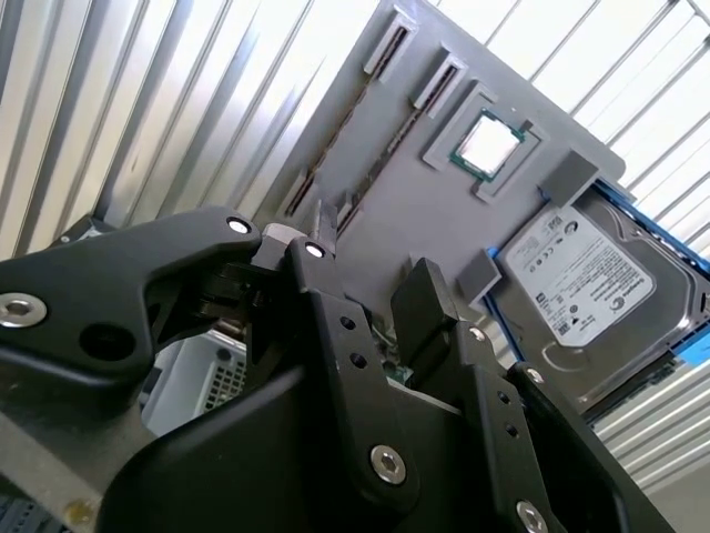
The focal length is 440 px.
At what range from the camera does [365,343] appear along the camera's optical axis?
8.6cm

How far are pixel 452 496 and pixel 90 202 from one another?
334 mm

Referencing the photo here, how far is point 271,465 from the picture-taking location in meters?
0.062

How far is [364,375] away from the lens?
7.7cm

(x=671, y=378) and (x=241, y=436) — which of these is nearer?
(x=241, y=436)

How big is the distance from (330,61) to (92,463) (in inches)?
10.43

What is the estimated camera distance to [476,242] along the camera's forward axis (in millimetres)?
335

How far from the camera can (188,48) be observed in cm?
26.7

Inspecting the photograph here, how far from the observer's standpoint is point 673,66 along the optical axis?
0.918 feet

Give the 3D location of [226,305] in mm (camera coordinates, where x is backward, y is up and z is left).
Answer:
(-107, -10, 31)

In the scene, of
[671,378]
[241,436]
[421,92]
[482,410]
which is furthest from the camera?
[671,378]

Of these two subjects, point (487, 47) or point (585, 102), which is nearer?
point (487, 47)

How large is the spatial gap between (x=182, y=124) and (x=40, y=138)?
9.9 centimetres

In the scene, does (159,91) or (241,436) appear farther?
(159,91)

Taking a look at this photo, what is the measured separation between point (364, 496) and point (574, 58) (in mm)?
304

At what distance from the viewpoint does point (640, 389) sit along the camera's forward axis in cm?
21.6

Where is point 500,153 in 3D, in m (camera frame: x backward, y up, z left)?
(-0.290, 0.074, -0.097)

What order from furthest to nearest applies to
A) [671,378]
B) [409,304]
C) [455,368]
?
[671,378]
[409,304]
[455,368]

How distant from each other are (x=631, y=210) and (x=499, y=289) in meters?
0.099

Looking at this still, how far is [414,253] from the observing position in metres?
0.339

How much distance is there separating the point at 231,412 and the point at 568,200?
272 millimetres

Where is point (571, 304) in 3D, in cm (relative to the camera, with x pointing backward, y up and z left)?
(-25.6, -2.3, -12.8)

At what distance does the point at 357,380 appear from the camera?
0.075 metres
